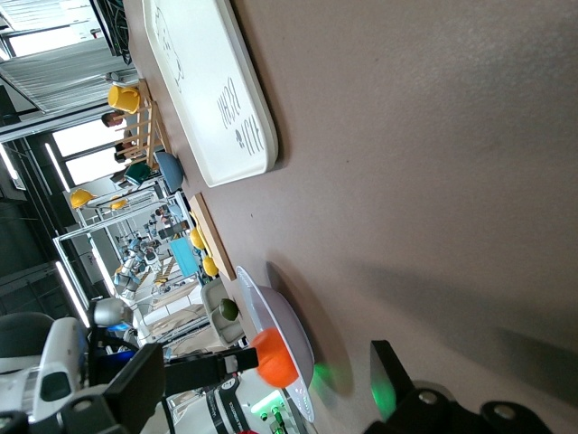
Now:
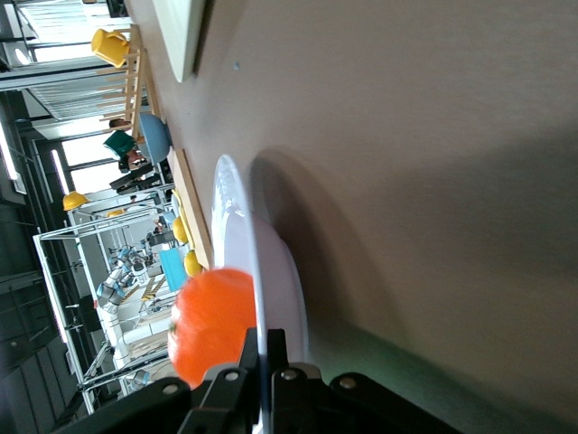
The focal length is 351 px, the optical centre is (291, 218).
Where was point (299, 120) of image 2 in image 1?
[288, 267]
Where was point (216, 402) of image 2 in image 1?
on the gripper
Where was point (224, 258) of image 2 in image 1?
[252, 301]
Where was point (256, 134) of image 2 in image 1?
[266, 250]
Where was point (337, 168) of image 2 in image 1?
[304, 294]
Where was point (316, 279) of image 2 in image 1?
[302, 324]
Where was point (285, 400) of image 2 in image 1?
on the gripper
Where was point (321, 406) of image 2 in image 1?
on the gripper
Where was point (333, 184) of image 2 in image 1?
[304, 298]
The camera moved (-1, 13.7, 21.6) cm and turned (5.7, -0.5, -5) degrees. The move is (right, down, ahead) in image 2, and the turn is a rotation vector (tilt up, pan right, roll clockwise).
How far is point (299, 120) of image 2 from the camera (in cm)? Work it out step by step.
Same point in image 1: (288, 267)
Lens distortion: small
Corrected for the turn = (288, 267) rotated by (-5.7, 0.5, 5) degrees = (285, 303)
Disparity in y = 303 - 120 = 183 px
Pixels from centre = 303 - 218 = 85 px
Depth = (focal length · move down - pixels from centre · move ahead) / disparity = (351 · 13.7 - 85 · 21.6) / 183 = (4808.7 - 1836) / 183 = 2972.7 / 183 = 16.2 cm
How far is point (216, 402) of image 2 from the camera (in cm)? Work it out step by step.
Same point in image 1: it moves with the camera, so can't triangulate
Estimated depth ≈ 10.1 cm
